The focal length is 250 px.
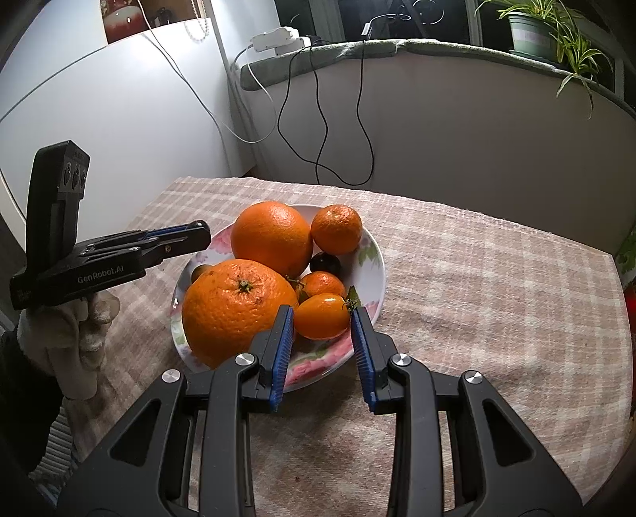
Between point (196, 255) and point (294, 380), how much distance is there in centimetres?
15.6

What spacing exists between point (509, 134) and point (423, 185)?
25.0 cm

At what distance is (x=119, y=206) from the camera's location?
39.0cm

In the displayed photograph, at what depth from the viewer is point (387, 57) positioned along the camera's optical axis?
0.35 meters

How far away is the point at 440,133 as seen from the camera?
16.74 inches

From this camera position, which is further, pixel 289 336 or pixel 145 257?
pixel 145 257

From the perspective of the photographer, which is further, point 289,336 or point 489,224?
point 489,224

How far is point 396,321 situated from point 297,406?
9.5 cm

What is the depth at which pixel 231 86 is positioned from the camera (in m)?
0.55

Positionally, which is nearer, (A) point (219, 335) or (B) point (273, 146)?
(A) point (219, 335)

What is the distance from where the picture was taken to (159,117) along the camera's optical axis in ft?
1.35

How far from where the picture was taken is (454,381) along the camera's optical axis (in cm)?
6.7

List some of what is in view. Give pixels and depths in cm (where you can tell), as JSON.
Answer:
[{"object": "white floral plate", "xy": [374, 254], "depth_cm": 18.0}, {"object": "small mandarin", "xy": [335, 228], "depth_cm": 17.6}, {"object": "white fridge", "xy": [99, 110]}, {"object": "dark plum", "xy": [324, 263], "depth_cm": 19.0}, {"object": "small orange tomato-like fruit", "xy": [321, 315], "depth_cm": 11.3}]

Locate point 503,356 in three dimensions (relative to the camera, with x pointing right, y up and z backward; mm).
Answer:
(134, -77, -129)

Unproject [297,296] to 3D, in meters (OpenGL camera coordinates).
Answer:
(-0.014, -0.029, -0.155)

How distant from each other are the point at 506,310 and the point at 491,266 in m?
0.05

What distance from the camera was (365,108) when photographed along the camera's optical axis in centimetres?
45.9

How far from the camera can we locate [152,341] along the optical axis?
0.626 feet
